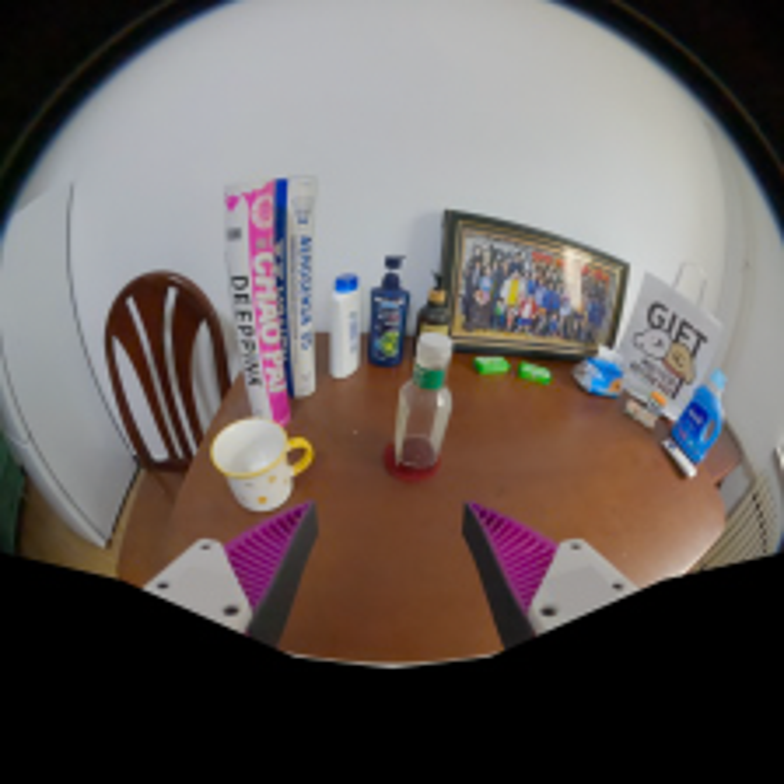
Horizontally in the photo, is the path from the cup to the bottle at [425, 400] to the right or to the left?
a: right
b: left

a

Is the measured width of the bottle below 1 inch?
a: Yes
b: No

b

